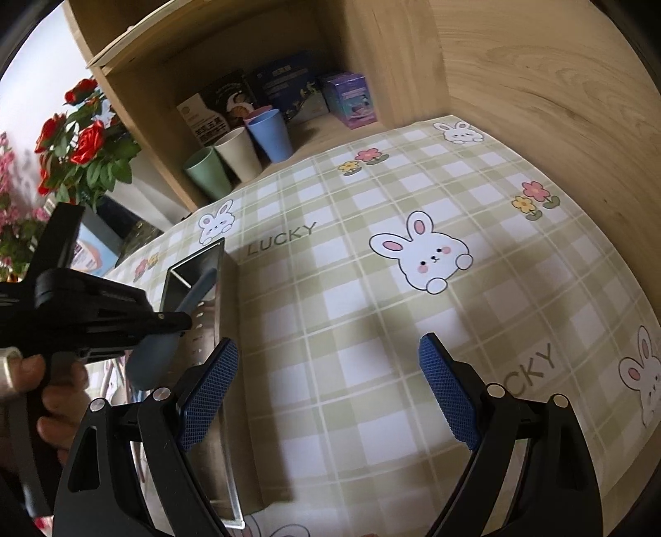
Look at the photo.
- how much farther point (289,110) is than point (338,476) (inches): 17
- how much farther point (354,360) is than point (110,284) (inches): 3
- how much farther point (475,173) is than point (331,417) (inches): 4
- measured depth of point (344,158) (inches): 15
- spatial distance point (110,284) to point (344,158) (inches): 14
